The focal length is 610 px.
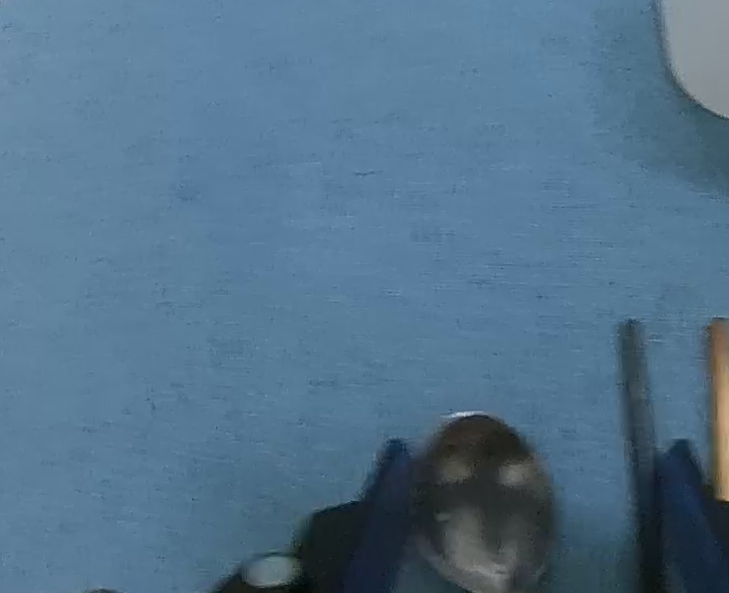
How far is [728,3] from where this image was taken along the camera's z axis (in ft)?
0.346

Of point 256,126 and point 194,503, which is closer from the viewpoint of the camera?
point 194,503

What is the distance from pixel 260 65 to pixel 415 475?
12.3 centimetres

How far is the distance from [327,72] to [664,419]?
128mm

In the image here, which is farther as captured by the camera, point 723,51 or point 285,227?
point 285,227

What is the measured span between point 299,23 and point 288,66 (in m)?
0.017

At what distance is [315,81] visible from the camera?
0.166 m

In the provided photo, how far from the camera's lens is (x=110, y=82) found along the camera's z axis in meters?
0.182

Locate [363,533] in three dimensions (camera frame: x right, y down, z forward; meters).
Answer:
(-0.002, 0.036, 0.089)

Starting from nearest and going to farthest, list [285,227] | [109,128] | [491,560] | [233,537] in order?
[491,560], [233,537], [285,227], [109,128]

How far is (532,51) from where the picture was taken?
158mm

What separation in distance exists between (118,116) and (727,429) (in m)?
0.190

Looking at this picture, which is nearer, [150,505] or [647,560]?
[647,560]

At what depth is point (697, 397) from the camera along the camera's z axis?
0.397ft

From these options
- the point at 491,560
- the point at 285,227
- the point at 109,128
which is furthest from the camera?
the point at 109,128

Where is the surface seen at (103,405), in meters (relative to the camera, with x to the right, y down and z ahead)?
(-0.069, 0.026, 0.146)

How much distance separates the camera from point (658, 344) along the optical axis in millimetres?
127

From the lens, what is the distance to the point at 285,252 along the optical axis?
0.491ft

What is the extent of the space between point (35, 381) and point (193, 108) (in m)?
0.088

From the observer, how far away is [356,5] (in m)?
0.174

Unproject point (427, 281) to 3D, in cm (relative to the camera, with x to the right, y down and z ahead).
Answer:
(1.5, -0.3, 14.1)

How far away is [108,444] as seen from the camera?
143mm

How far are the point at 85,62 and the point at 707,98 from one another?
0.649ft
